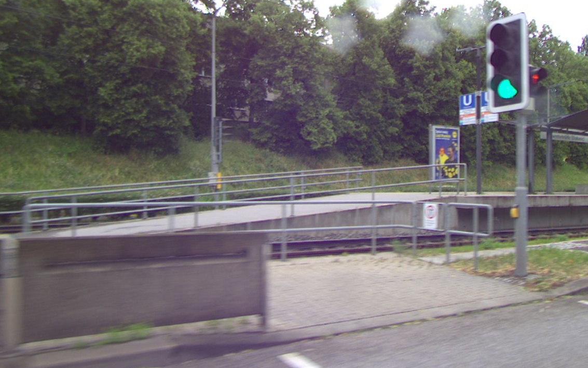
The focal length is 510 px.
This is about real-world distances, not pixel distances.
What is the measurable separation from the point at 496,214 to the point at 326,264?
1044 centimetres

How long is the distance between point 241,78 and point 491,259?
123 ft

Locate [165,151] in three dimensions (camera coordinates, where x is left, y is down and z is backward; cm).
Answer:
(790, -192, -3162)

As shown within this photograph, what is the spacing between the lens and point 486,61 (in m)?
7.53

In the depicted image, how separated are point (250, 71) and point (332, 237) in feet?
95.3

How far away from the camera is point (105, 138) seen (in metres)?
29.8

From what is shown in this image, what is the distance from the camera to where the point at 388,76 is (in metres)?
41.8

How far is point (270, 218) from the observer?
468 inches

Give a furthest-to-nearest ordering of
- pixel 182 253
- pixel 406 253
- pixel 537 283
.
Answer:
pixel 406 253, pixel 537 283, pixel 182 253

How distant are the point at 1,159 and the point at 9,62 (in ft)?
16.8

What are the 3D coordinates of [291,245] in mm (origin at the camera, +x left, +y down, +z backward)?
(50, 1245, -10909)

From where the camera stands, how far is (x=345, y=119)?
39.0 m

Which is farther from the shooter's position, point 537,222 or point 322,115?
point 322,115

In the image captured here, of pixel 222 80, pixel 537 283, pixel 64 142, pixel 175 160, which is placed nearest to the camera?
pixel 537 283

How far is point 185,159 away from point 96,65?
7160mm

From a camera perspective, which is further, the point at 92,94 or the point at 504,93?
the point at 92,94

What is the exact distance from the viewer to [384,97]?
43794 millimetres

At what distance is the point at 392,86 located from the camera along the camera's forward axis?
44.7 metres

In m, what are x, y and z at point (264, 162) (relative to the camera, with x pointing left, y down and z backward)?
(1.99, -1.40, -34.50)

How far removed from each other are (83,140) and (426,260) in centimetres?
2600

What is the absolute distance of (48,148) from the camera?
27527mm

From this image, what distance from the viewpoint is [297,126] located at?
38.5m
